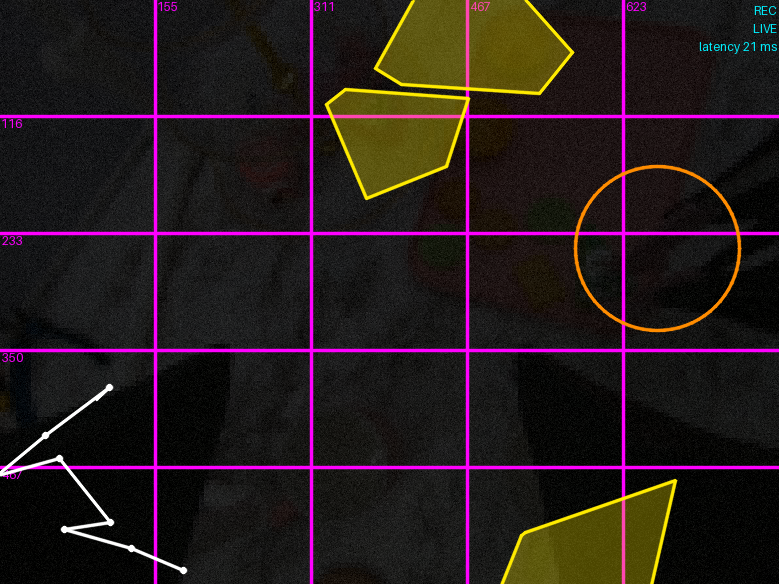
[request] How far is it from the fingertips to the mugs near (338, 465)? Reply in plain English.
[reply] The mugs near (338, 465) is 30 cm away.
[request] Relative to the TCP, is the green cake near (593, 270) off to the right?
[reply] Yes
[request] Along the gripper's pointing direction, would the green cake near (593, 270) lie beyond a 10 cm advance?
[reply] Yes
